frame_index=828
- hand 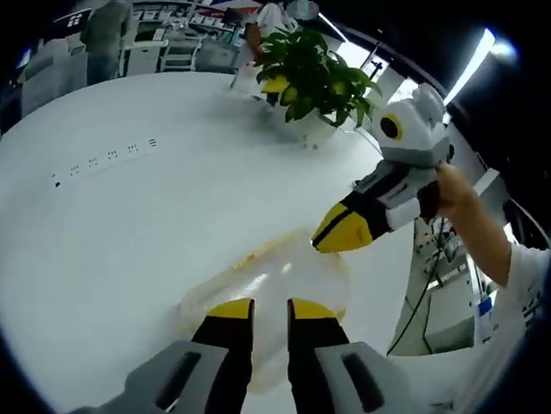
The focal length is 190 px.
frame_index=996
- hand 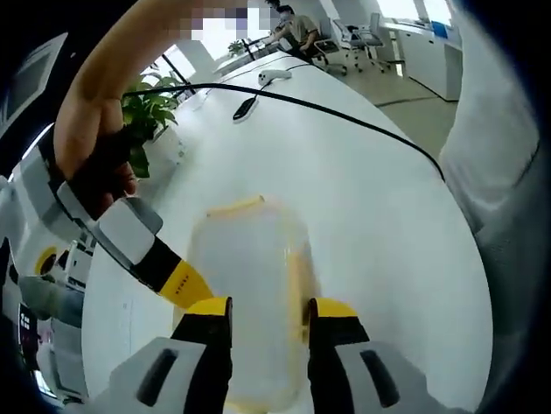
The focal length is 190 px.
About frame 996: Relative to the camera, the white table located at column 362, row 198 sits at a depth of 20 cm.
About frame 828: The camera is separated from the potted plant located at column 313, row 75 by 34 cm.
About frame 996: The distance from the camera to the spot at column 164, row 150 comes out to 39 cm.
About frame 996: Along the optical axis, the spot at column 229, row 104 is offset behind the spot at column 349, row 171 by 36 cm.
